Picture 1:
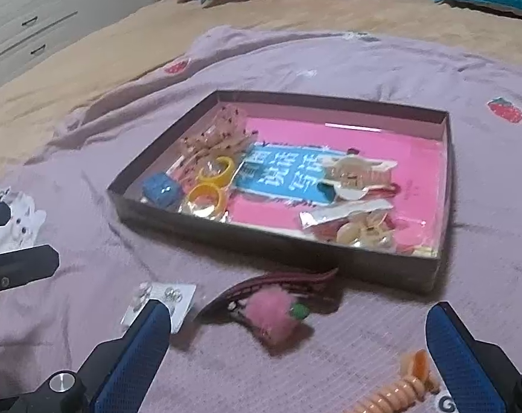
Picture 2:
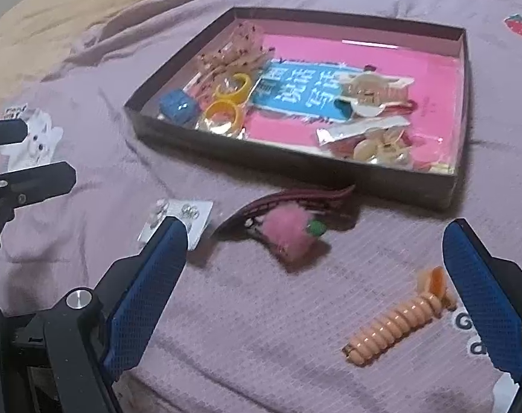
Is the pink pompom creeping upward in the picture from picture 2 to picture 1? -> no
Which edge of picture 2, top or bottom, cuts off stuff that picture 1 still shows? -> top
